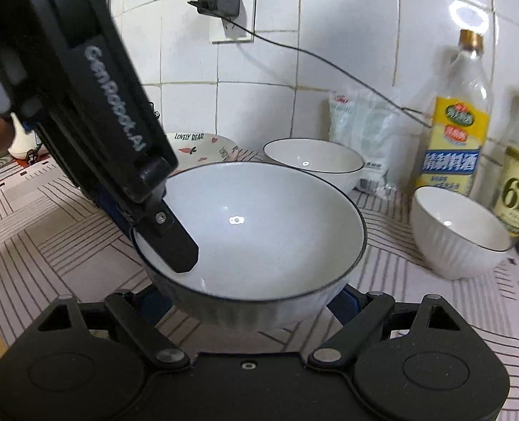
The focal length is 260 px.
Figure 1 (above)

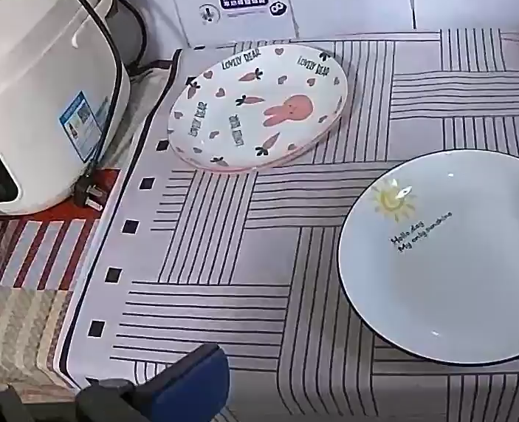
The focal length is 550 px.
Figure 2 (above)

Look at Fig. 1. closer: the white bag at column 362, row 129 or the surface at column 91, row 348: the surface at column 91, row 348
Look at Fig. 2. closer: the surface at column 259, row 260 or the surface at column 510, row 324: the surface at column 510, row 324
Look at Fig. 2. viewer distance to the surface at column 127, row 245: 53.4 centimetres
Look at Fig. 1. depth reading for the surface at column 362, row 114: 32.3 centimetres
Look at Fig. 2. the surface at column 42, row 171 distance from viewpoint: 54.9 centimetres
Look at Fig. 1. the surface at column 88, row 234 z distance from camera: 24.2 centimetres
